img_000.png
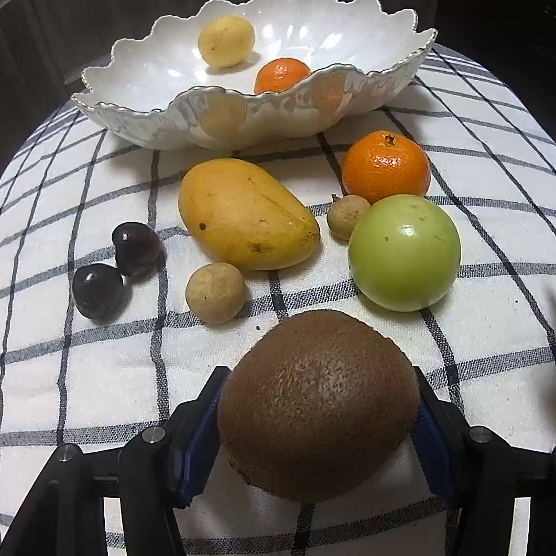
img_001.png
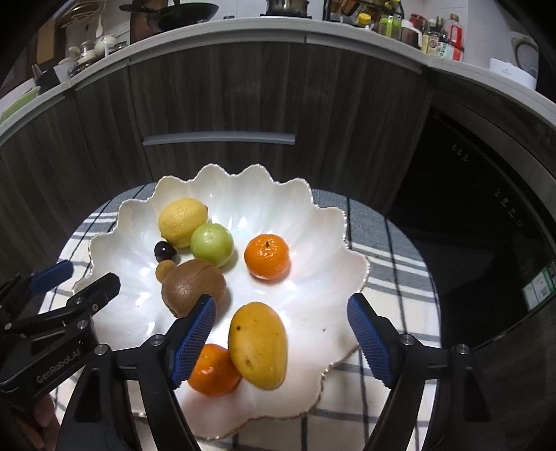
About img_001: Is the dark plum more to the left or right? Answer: Left
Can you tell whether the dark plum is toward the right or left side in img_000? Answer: Left
